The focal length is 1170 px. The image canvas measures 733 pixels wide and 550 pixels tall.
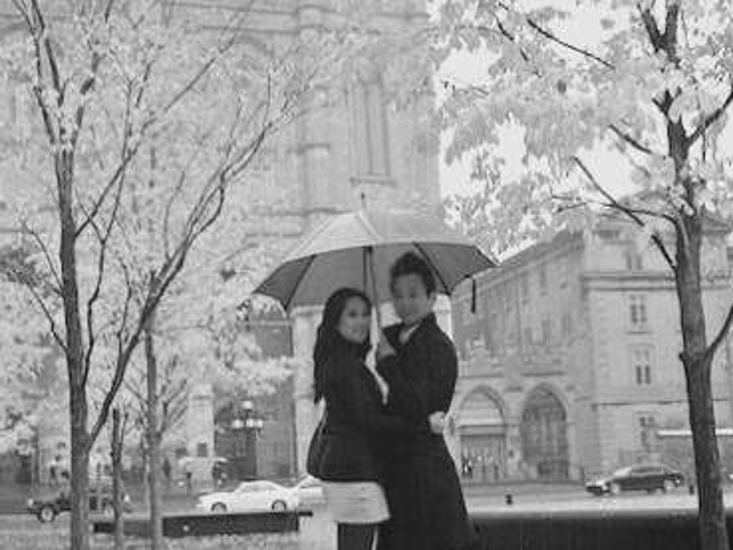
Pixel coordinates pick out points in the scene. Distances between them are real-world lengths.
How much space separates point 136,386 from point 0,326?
3483 millimetres

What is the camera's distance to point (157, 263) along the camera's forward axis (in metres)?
19.5

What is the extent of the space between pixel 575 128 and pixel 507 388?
59723 mm

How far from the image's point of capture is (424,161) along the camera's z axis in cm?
6812

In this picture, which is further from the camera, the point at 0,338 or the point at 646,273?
the point at 646,273

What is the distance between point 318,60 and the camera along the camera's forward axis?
44.2ft

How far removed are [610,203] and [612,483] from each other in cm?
4516

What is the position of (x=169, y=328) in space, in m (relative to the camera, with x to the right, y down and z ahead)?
(-3.79, 1.02, 22.26)

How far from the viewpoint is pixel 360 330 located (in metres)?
5.84

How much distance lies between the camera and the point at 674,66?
788cm

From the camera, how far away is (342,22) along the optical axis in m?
10.9

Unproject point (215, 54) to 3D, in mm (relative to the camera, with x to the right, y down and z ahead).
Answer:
(-1765, -2570, 13481)

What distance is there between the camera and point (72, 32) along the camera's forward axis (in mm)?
13106

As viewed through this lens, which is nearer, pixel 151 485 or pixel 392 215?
pixel 392 215

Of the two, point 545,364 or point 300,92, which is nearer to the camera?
point 300,92

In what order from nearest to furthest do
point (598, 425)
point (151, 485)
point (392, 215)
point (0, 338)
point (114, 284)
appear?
point (392, 215) → point (151, 485) → point (114, 284) → point (0, 338) → point (598, 425)

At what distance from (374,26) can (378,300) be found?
3.99 metres

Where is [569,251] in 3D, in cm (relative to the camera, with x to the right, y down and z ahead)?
(1219, -148, 7210)

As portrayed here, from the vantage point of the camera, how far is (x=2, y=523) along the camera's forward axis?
3989 cm

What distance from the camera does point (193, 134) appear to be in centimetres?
1877

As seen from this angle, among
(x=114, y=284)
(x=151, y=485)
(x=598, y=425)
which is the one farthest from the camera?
(x=598, y=425)

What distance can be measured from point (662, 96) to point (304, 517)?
29.8 metres

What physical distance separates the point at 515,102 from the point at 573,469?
6017 centimetres
